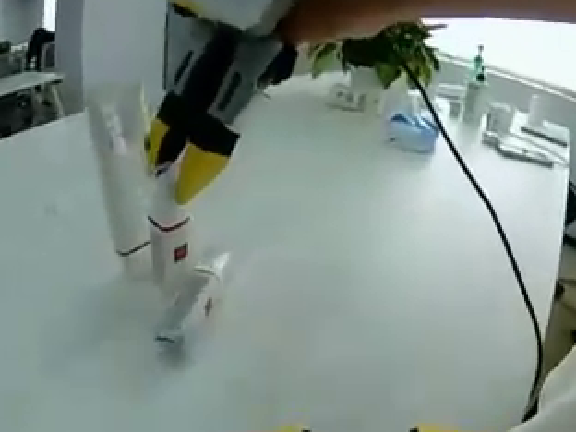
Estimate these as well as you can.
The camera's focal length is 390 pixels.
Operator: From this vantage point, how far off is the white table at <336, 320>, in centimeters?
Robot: 32.8
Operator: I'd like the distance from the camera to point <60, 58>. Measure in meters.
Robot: 2.454
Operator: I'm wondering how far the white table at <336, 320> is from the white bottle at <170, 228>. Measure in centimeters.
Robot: 16.0
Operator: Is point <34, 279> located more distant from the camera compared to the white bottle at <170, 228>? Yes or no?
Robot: Yes
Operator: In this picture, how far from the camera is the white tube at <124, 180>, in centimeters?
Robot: 31.5
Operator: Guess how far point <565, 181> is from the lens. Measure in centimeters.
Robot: 72.6
